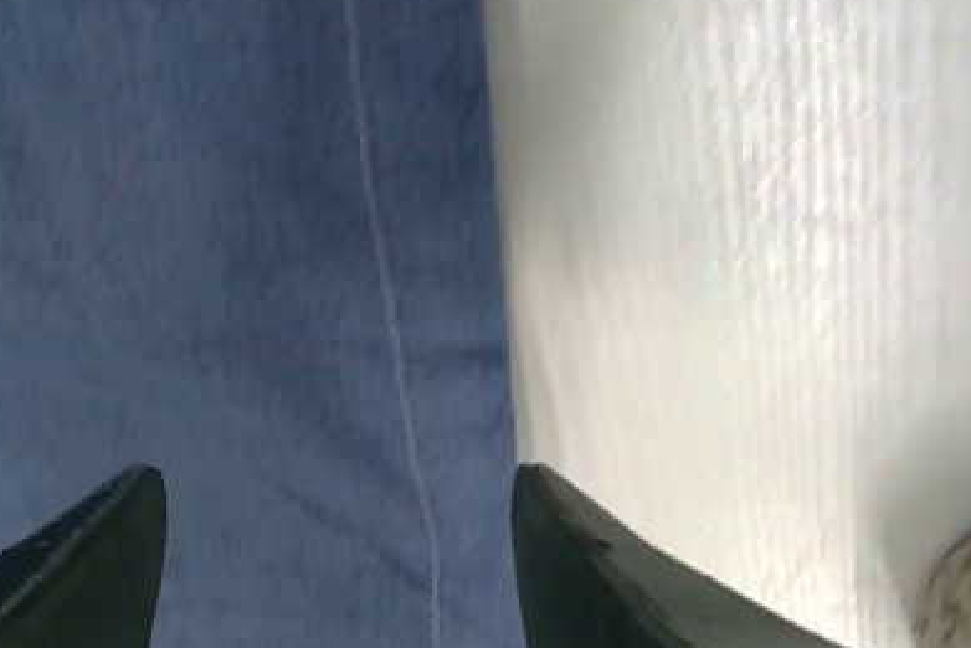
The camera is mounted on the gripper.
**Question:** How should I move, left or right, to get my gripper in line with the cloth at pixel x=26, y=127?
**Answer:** left

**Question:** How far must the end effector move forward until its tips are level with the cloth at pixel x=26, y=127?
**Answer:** about 0.057 m

